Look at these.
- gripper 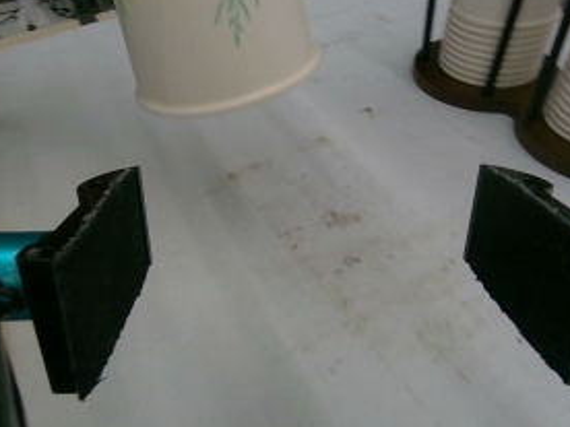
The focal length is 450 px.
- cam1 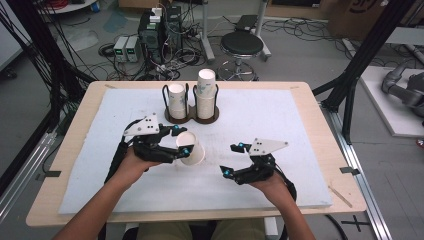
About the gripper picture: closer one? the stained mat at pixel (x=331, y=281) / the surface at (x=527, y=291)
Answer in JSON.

{"result": "surface at (x=527, y=291)"}

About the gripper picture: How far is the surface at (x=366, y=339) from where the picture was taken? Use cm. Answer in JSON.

{"result_cm": 20.0}

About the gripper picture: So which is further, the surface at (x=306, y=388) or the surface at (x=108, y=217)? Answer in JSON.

{"result": "surface at (x=306, y=388)"}

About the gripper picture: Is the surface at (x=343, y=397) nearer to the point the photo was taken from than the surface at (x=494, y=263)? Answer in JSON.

{"result": false}

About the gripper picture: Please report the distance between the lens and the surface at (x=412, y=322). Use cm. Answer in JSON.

{"result_cm": 20.5}

